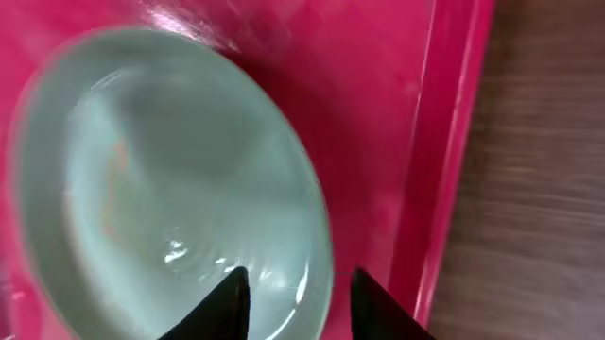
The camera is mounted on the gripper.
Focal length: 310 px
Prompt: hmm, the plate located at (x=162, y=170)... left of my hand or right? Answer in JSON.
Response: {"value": "left"}

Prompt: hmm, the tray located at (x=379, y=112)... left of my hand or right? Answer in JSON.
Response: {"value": "right"}

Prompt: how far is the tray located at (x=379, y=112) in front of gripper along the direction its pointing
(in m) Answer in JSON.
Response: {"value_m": 0.04}

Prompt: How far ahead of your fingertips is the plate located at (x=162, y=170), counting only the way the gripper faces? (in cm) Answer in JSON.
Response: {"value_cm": 5}

